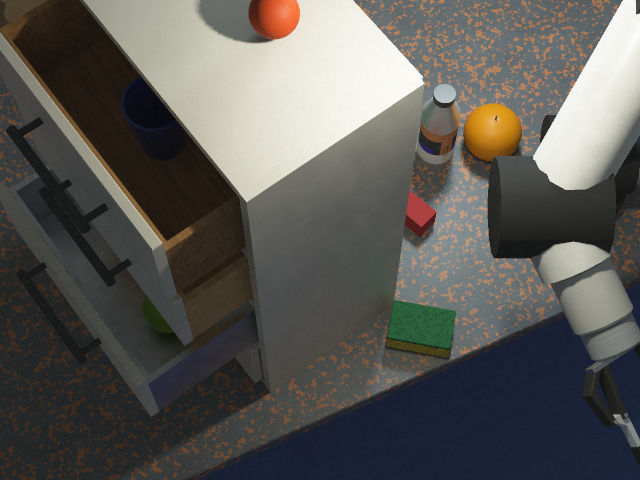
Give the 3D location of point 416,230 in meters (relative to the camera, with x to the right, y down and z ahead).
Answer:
(0.136, -0.013, 1.792)

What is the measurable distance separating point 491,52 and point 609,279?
69.7cm

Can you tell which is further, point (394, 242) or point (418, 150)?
point (418, 150)

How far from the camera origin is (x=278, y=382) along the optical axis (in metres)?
1.693

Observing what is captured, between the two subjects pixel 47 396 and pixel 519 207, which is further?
pixel 47 396

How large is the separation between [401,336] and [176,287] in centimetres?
50.2

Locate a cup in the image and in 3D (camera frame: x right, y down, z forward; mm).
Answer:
(152, 115), at (-178, -132, 1346)

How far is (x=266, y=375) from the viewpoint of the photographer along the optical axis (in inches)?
65.09

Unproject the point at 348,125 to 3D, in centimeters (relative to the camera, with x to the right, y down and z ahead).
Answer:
(2.7, -10.8, 120.1)

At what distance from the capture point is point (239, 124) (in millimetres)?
1202

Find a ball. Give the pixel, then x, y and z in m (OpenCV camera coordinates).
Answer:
(274,17), at (-0.043, -0.211, 1.200)

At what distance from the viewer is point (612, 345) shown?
1313mm

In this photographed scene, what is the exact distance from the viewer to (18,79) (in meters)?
1.258

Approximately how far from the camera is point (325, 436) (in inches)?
92.55

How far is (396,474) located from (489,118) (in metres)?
0.808

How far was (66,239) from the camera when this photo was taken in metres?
1.625

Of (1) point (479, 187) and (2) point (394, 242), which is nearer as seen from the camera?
(2) point (394, 242)

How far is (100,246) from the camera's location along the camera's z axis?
1621 millimetres

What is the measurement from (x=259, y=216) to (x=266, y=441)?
0.549 metres
